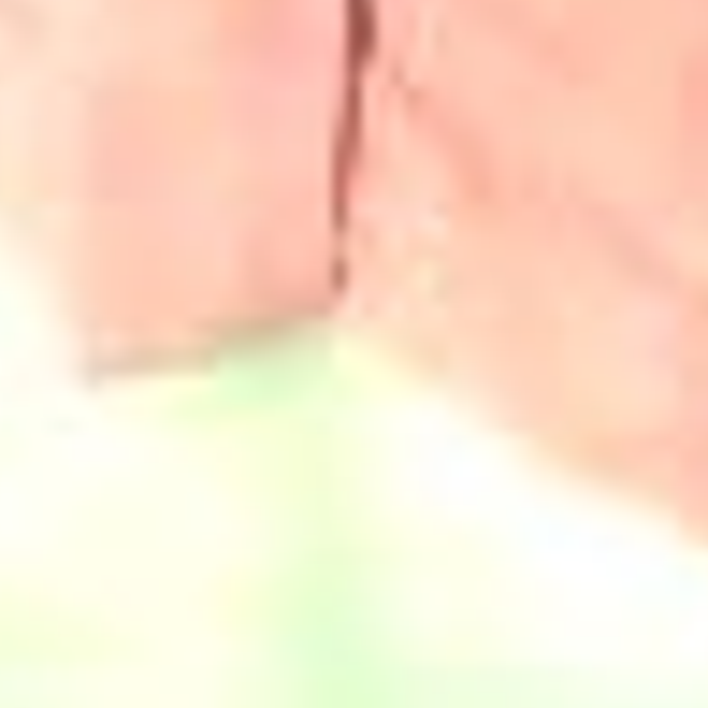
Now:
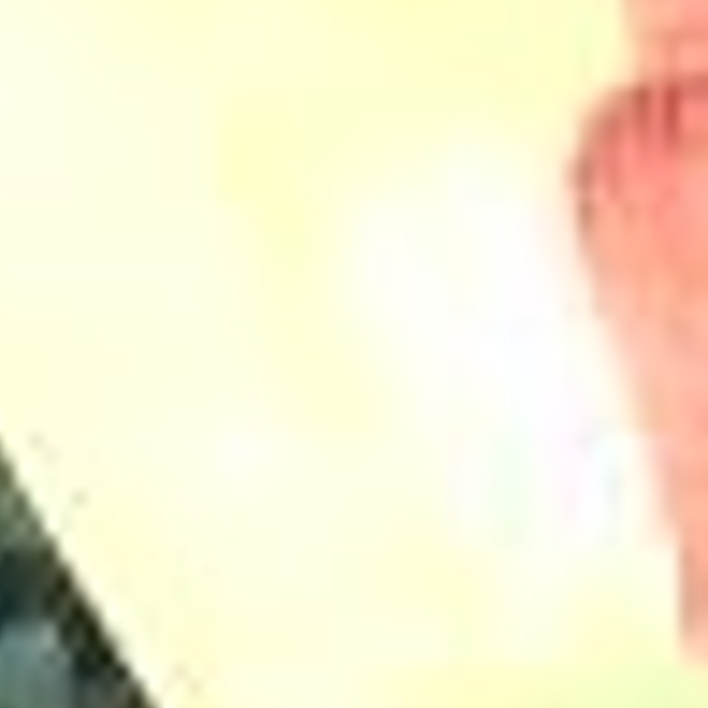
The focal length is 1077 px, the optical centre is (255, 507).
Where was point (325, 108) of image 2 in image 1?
out of view
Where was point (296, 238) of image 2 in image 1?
out of view
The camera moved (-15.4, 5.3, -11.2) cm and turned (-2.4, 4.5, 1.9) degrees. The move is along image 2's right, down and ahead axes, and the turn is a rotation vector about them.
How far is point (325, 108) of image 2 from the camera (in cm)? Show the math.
Match in image 1: out of view, so can't triangulate
Depth by eye ~ 33.6 cm
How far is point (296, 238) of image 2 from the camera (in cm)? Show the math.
Match in image 1: out of view, so can't triangulate
Depth by eye ~ 36.0 cm
